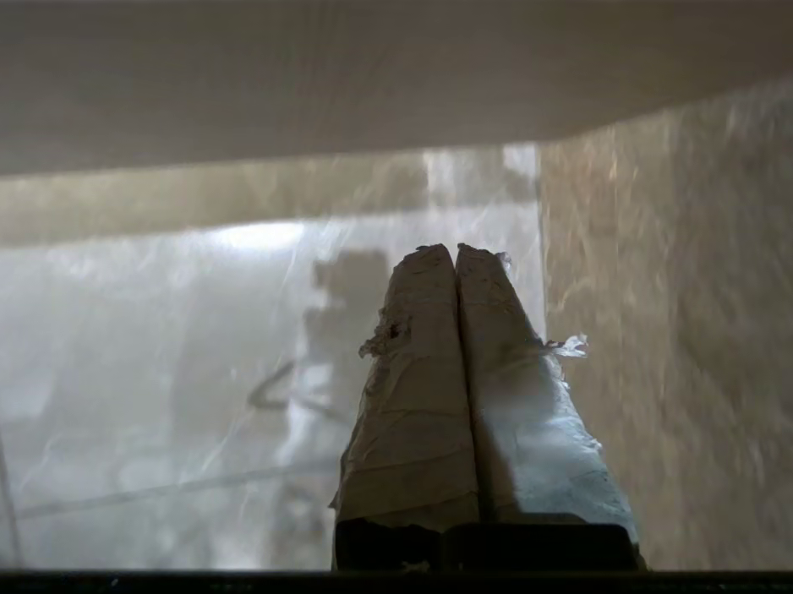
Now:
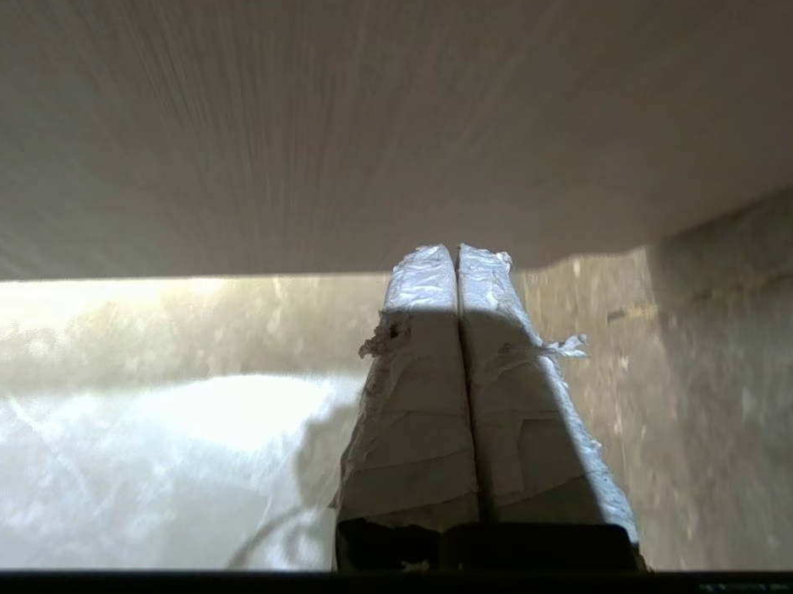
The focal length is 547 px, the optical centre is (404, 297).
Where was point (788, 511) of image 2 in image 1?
[752, 218]
